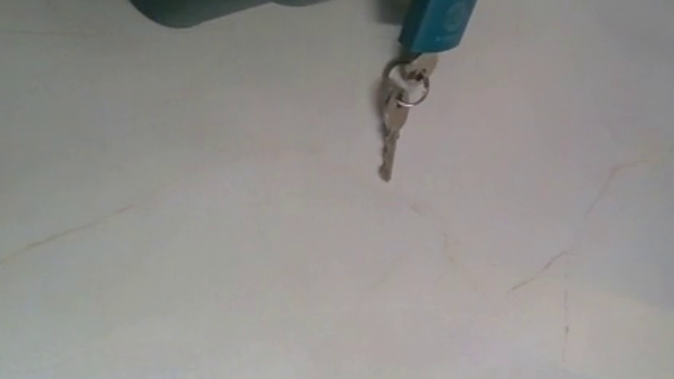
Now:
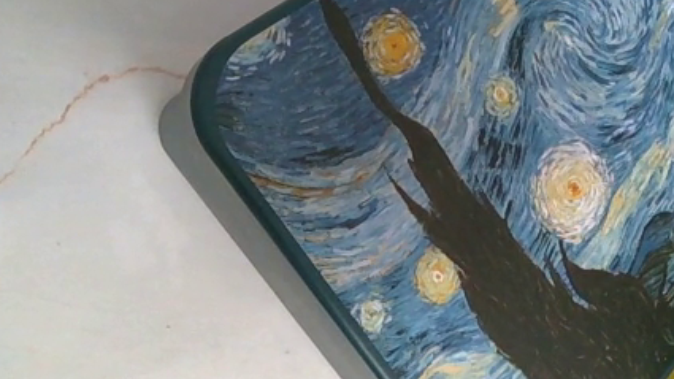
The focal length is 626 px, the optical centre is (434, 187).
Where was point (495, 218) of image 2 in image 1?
out of view
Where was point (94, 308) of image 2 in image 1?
out of view
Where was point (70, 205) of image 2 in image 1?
out of view
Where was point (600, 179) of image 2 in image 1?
out of view
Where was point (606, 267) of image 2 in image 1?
out of view
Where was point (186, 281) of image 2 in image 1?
out of view
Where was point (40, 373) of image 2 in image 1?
out of view
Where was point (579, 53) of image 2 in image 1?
out of view
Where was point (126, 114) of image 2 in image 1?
out of view
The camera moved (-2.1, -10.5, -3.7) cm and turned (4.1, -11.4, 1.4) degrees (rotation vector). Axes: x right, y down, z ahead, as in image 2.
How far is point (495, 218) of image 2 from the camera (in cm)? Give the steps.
Same point in image 1: out of view, so can't triangulate
Estimated depth ≈ 13.6 cm
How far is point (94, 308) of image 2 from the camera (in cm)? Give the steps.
Same point in image 1: out of view, so can't triangulate
Estimated depth ≈ 16.3 cm
